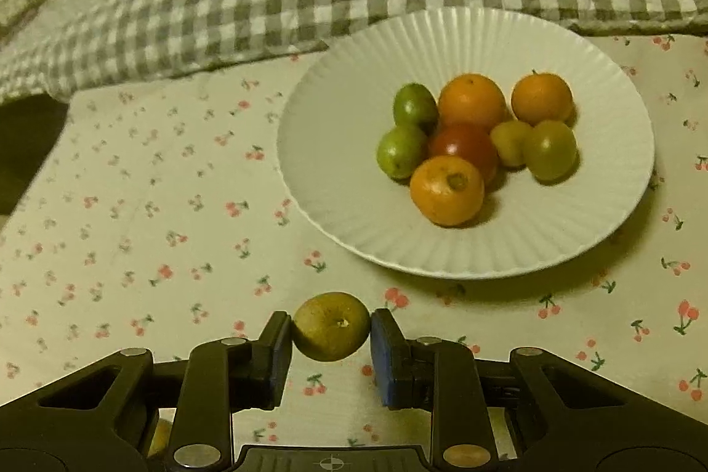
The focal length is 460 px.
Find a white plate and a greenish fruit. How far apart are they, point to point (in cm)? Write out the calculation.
White plate: at (345, 155), depth ≈ 26.3 cm
Greenish fruit: at (331, 326), depth ≈ 13.0 cm
Difference in the image plane ≈ 6.6 cm
Depth difference = 26.3 - 13.0 = 13.3 cm
Total distance = sqrt(difference in the image plane^2 + depth difference^2) = sqrt(6.6^2 + 13.3^2) = 14.8 cm
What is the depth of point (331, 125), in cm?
27.4
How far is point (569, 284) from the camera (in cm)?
20.3
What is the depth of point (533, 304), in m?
0.203
